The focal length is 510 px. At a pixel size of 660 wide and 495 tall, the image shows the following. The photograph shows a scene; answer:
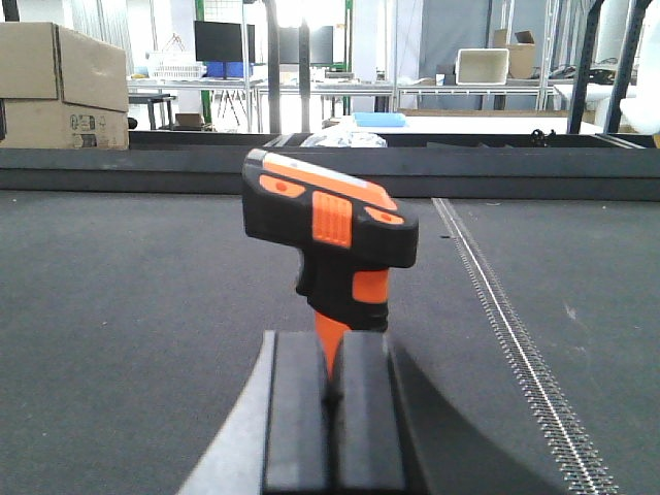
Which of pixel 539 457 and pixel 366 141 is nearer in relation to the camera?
pixel 539 457

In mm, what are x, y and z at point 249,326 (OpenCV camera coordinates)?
(-75, 89, 473)

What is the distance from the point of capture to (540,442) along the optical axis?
333 millimetres

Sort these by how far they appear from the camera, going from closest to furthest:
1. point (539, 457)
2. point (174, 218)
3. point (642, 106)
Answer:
1. point (539, 457)
2. point (174, 218)
3. point (642, 106)

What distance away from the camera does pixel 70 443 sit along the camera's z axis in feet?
1.09

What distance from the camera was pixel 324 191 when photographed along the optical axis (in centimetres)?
26.7

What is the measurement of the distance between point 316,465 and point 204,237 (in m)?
0.64

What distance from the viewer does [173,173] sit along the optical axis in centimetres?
91.7

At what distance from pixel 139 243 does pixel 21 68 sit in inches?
18.74

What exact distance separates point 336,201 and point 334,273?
0.05m

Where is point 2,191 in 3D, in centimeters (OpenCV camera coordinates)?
(-59.4, -7.2, 93.1)

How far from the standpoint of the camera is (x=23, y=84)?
35.84 inches

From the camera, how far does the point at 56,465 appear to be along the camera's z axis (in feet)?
1.04

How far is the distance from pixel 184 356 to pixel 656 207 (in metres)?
0.78

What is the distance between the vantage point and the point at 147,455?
32.4cm

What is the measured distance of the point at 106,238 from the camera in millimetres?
702

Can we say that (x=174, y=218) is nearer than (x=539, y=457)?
No

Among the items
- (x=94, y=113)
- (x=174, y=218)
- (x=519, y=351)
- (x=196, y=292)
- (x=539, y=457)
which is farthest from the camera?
(x=94, y=113)

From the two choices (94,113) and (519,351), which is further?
(94,113)

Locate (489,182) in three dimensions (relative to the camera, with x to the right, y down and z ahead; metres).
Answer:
(0.277, -0.085, 0.883)

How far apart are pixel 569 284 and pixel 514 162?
1.183 feet

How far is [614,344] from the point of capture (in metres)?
0.44
